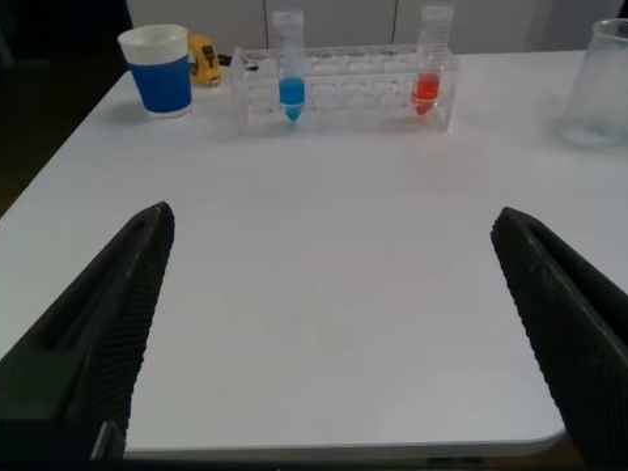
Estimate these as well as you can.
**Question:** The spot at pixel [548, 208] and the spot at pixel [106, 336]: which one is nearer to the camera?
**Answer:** the spot at pixel [106, 336]

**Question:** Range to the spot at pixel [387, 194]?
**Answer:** about 380 mm

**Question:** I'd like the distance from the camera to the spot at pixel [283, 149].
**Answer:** about 443 mm

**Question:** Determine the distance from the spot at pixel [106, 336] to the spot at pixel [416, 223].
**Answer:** about 303 mm

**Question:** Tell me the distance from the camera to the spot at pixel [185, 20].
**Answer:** about 1164 mm

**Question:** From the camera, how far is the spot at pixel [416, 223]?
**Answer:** about 350 mm

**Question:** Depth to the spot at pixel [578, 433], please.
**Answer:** about 81 mm

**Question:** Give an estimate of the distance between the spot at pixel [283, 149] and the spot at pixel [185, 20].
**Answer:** about 945 mm

